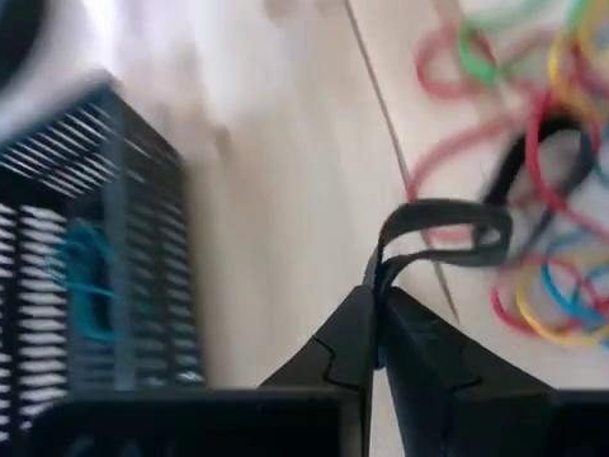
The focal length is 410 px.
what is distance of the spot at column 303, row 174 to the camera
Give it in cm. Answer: about 19 cm
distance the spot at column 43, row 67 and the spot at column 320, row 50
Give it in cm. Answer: about 22 cm
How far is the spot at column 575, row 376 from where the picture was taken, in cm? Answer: about 12 cm
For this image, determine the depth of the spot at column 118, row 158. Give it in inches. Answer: about 7 in
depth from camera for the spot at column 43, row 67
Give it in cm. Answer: about 30 cm
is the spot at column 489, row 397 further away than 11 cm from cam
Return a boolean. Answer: false
